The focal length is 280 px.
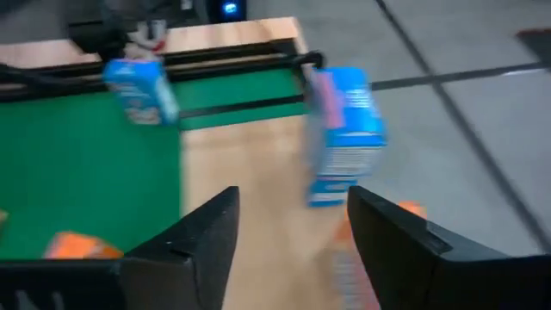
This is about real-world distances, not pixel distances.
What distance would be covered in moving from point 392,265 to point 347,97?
0.156 metres

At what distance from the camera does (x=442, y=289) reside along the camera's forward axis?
5.6 centimetres

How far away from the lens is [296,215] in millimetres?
293

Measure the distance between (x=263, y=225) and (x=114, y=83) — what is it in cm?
34.3

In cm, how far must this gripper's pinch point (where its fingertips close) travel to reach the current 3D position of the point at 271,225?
18.7

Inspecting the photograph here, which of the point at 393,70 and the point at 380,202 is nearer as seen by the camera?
the point at 380,202

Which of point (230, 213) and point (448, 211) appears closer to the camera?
point (230, 213)

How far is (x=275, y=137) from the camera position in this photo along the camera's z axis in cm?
34.3

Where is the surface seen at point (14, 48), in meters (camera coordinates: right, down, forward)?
(-0.603, -0.244, 0.647)

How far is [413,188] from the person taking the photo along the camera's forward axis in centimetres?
138.2

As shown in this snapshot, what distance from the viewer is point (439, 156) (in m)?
1.480

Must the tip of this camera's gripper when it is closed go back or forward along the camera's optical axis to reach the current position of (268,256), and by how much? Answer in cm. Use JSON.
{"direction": "forward", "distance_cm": 16.2}

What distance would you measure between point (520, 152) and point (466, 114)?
328 mm

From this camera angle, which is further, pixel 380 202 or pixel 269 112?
pixel 269 112

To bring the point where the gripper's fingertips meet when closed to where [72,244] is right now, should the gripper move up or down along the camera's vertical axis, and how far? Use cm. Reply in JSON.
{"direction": "down", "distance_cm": 7.9}

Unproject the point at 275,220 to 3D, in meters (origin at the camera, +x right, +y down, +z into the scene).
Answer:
(0.002, 0.069, 0.290)

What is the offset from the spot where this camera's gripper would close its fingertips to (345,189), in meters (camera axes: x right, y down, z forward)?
(0.055, 0.014, 0.142)

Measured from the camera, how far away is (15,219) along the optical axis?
1.430ft

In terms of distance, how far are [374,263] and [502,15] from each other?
9.461 feet

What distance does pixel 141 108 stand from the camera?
1.594 feet

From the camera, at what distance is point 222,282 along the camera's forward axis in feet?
0.269

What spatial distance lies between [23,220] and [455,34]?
8.247ft

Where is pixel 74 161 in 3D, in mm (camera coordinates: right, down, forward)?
(-351, 14, 490)

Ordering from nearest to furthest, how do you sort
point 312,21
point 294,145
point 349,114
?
1. point 349,114
2. point 294,145
3. point 312,21

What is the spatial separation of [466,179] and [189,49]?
4.747 ft

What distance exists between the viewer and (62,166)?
485 millimetres

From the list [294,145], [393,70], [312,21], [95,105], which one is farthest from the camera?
[312,21]
